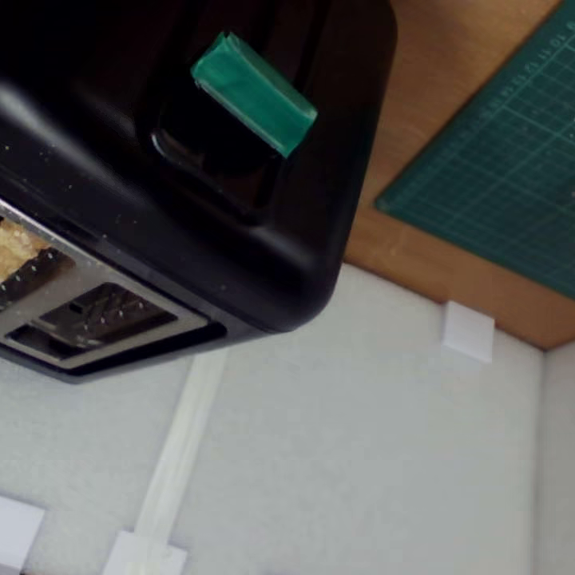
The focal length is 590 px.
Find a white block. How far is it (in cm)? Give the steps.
Pixel: (469, 326)
Opposite edges: (443, 321), (493, 342)
Size in pixels = sqrt((493 - 443)^2 + (342 - 321)^2) = 54 px
Actual size: about 8.5 cm
Depth = focal length * actual size / size in pixels = 590 * 8.5 / 54 = 92.9 cm
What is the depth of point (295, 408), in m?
0.754
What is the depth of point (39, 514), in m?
0.619
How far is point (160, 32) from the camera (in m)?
0.318
